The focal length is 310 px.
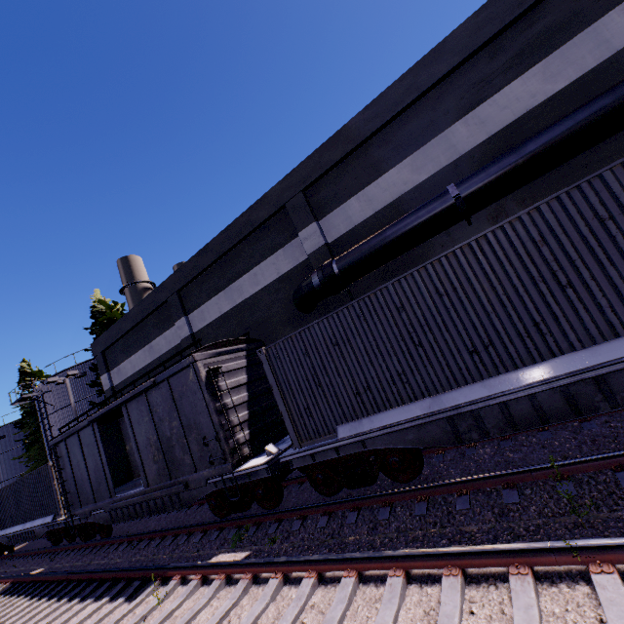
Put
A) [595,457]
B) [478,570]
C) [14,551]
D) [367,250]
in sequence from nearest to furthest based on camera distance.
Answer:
1. [478,570]
2. [595,457]
3. [367,250]
4. [14,551]

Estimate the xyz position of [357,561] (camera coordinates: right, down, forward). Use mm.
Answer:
(685, 3761, 4711)

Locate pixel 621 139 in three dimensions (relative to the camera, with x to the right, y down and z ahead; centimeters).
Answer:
(794, -441, 800)

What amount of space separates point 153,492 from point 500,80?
16571mm

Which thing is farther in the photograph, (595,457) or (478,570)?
(595,457)

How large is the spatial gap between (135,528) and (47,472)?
6.15 metres

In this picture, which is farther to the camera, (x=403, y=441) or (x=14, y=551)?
(x=14, y=551)

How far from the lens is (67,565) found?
12680 mm

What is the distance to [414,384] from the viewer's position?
624 cm

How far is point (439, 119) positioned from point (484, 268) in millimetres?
7277

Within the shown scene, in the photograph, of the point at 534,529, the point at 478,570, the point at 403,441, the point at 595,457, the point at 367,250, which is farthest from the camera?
the point at 367,250

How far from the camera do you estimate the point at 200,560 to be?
772 cm

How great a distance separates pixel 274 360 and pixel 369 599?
4934mm

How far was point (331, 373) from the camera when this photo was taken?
7.18 meters

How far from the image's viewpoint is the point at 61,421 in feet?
89.1

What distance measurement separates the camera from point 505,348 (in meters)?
5.41

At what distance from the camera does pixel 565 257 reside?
16.3 feet

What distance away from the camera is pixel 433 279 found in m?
5.96

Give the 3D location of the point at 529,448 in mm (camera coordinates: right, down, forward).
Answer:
(4365, 2744, 6250)

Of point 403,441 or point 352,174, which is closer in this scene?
point 403,441

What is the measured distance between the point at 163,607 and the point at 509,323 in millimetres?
8551

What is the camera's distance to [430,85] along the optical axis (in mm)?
10008

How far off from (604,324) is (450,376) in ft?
7.86
